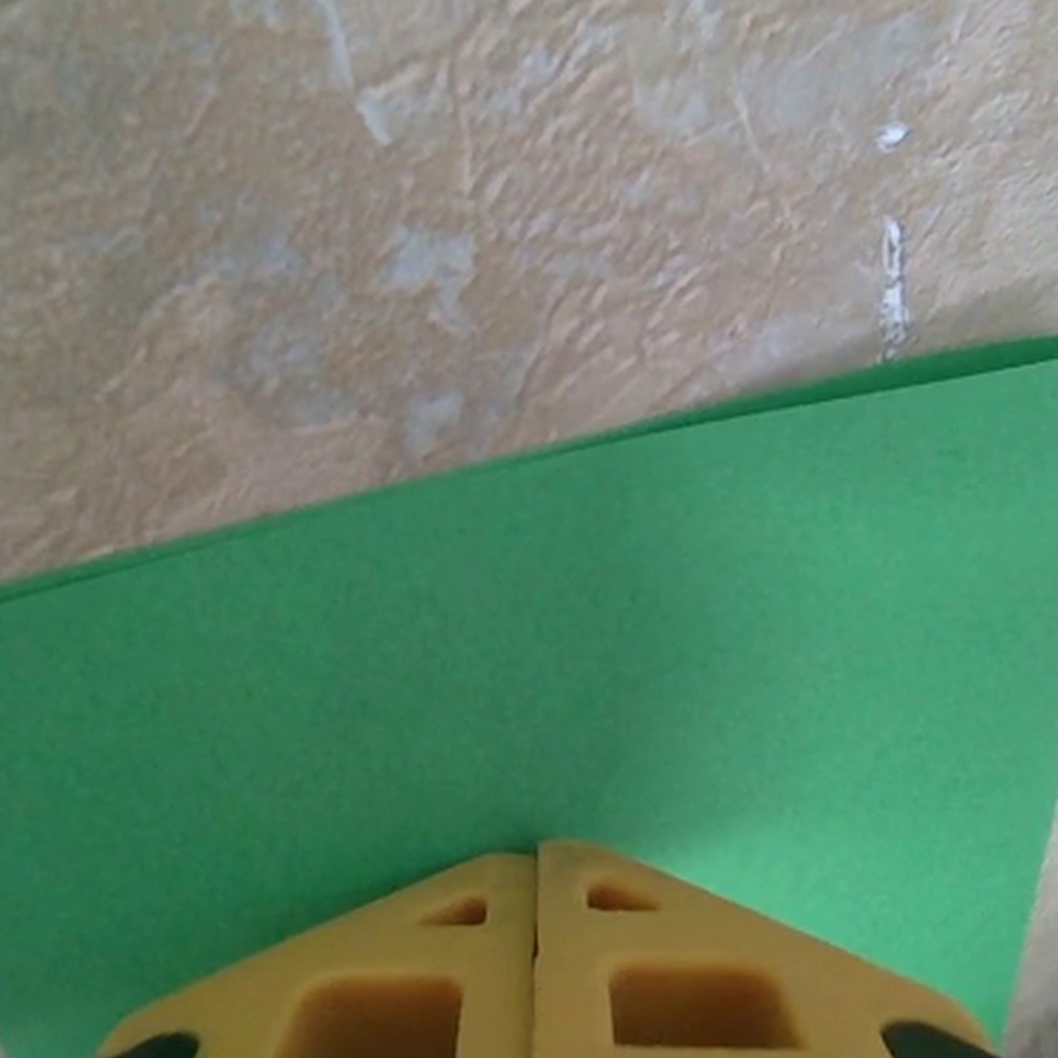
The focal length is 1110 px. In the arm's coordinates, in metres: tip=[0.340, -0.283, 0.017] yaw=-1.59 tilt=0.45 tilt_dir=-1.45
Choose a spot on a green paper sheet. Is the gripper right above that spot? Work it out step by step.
Green paper sheet: at (762, 643)
Going straight down, the gripper lands at: (530, 896)
Gap right in the picture ≈ 0.020 m
Gap up in the picture ≈ 0.021 m
Picture right, in the arm's axes = (cos(yaw), sin(yaw)) = (cos(-1.59), sin(-1.59)) = (-0.019, -1.000)
Picture up, in the arm's axes = (-sin(yaw), cos(yaw)) = (1.000, -0.019)
Move = gap right × picture right + gap up × picture up = 0.020 × (-0.019, -1.000) + 0.021 × (1.000, -0.019) = (0.021, -0.020) m
Goal = tip + move = (0.340, -0.283) + (0.021, -0.020) = (0.361, -0.303) m
Distance to move = √(0.021² + (-0.020)²) = 0.029 m
Lined up (within 0.02 m)? 0.029 ≥ 0.02, so no
